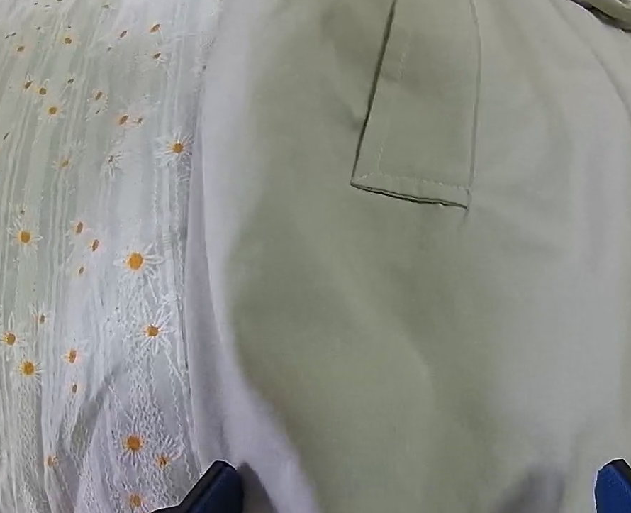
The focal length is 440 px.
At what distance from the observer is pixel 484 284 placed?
0.141 meters

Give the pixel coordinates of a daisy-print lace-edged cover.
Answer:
[22, 222]

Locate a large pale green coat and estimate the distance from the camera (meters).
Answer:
(481, 251), 0.146 meters

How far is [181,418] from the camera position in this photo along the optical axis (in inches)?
4.83

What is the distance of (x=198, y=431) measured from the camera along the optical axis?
0.117 metres

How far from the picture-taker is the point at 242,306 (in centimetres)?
11.5

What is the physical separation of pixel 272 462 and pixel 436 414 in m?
0.050

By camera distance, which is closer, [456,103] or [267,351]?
[267,351]

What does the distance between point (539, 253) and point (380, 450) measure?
0.094 metres

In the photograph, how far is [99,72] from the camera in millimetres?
190

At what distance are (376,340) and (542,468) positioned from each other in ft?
0.229

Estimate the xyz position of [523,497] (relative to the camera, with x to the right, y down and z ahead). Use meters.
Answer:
(0.064, 0.075, 0.111)

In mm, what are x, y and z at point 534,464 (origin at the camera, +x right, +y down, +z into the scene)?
(69, 65, 115)

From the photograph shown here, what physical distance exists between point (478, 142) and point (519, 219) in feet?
0.116

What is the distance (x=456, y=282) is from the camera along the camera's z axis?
5.52 inches

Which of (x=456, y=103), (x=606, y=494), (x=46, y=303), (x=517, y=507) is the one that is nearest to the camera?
(x=606, y=494)

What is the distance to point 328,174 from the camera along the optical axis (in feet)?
0.463

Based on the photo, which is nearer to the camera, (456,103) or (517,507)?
(517,507)

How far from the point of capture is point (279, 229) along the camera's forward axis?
12.5 centimetres
